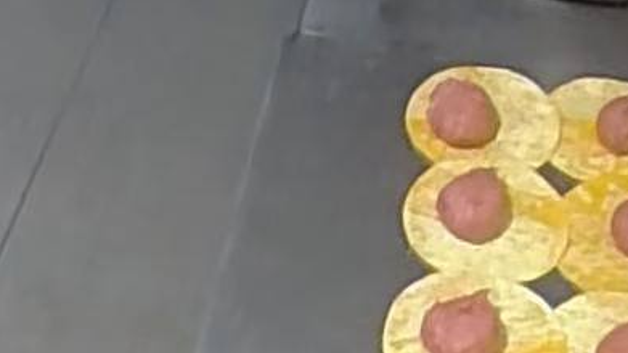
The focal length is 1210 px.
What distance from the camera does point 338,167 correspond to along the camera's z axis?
65.0 cm

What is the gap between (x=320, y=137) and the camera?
667 millimetres

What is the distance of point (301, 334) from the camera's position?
581 mm

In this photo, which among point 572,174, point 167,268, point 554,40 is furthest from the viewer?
point 167,268

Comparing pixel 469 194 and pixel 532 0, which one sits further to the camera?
pixel 532 0

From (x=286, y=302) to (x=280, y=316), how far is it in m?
0.01

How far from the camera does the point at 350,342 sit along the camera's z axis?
1.871 ft

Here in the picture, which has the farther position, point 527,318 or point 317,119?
point 317,119

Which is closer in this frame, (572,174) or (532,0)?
(572,174)

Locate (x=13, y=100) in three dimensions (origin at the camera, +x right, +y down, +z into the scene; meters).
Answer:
(-0.435, -0.111, 1.773)

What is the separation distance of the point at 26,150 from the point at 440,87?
3.914 ft

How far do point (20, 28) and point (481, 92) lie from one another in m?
1.28

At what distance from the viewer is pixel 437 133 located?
653mm

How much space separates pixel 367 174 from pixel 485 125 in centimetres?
7.0

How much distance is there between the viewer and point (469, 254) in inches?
23.87

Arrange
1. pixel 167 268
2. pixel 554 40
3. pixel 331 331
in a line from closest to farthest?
pixel 331 331 → pixel 554 40 → pixel 167 268

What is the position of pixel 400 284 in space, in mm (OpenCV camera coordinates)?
(42, 53, 588)

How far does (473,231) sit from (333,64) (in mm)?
146

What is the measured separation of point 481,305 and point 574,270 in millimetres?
68

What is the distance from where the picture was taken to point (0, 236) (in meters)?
1.68

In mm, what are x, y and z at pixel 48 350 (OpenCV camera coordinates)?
(-323, 213, 1504)

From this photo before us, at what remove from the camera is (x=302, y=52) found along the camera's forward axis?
72.0 centimetres

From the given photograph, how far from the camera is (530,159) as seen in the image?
648mm
